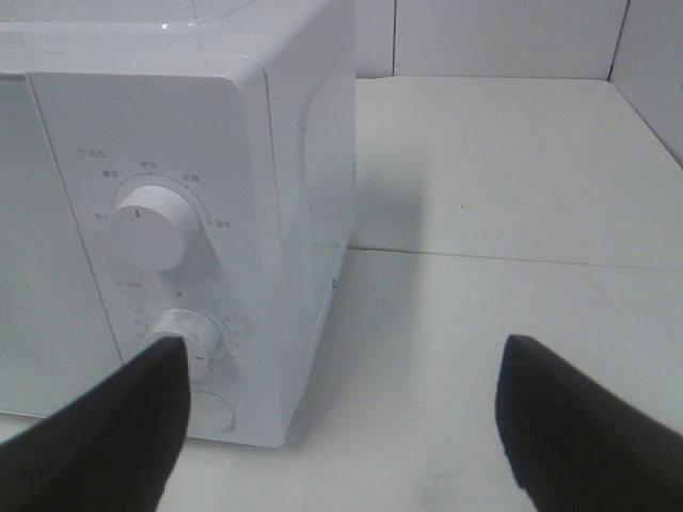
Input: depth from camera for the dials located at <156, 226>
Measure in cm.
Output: 23.6 centimeters
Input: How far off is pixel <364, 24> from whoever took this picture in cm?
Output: 100.1 centimeters
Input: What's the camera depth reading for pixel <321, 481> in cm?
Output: 33.6 centimeters
